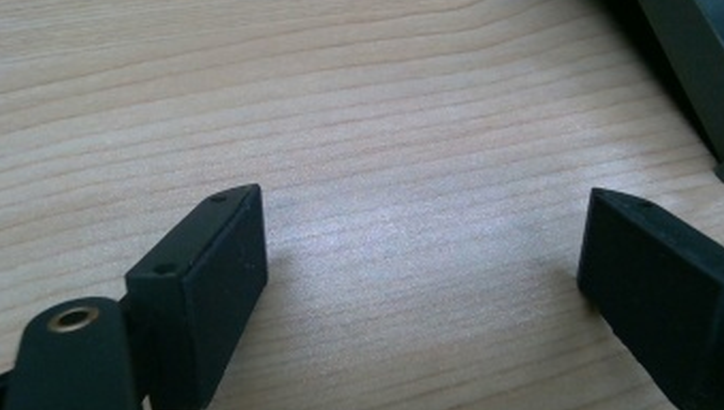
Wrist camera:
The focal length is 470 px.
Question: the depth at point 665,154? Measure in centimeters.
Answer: 12.1 cm from the camera.

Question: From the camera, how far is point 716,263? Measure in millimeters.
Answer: It's roughly 59 mm from the lens.

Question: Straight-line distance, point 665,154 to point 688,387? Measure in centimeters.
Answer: Looks like 7.9 cm.

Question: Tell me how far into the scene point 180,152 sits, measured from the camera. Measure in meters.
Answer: Maybe 0.127 m.

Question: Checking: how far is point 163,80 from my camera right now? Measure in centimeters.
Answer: 13.8 cm.

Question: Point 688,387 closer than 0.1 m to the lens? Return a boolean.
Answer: True

